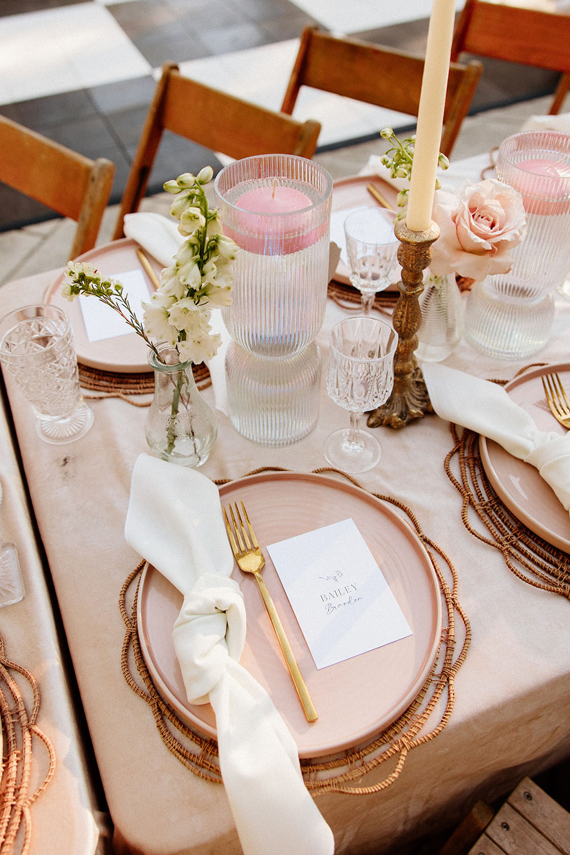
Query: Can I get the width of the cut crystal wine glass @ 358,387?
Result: About 6.4 centimetres, judging by the image.
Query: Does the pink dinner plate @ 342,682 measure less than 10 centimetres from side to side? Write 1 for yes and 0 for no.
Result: 0
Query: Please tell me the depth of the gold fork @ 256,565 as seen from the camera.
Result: I'd say 85.5 centimetres.
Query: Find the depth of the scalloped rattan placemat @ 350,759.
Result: Roughly 75.8 centimetres.
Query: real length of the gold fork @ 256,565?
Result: It measures roughly 21.5 centimetres.
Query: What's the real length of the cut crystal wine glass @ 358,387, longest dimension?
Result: 15.8 centimetres end to end.
